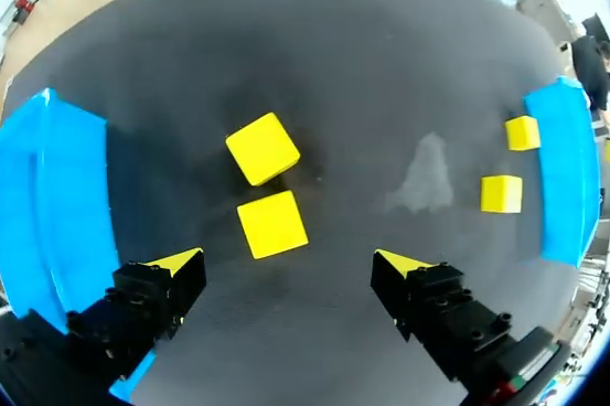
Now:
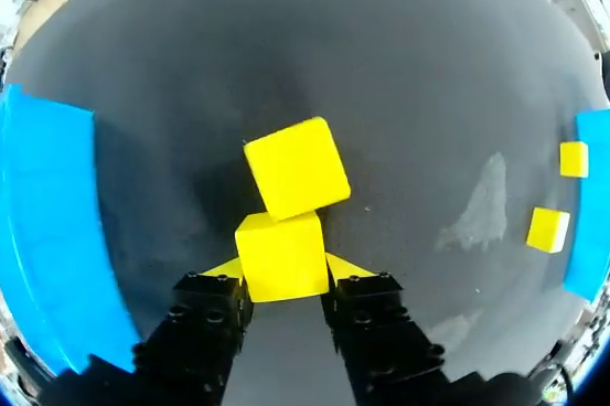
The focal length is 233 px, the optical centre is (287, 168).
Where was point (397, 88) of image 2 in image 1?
[337, 91]
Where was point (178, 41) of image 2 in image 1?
[175, 65]
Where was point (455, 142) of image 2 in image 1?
[388, 127]
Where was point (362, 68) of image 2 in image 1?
[309, 79]
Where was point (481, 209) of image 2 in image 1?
[422, 179]
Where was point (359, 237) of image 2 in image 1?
[315, 202]
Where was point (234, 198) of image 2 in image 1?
[221, 180]
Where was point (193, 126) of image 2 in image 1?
[188, 127]
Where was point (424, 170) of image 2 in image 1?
[362, 149]
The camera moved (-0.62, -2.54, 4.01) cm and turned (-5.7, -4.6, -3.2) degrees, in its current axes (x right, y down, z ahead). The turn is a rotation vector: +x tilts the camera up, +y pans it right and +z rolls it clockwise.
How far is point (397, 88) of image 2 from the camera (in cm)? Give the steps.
Match in image 1: (337, 91)
Lens distortion: too large to triangulate
Estimated depth ≈ 10.5 cm
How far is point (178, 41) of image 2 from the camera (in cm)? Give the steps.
Match in image 1: (175, 65)
Lens distortion: too large to triangulate
Estimated depth ≈ 10.9 cm
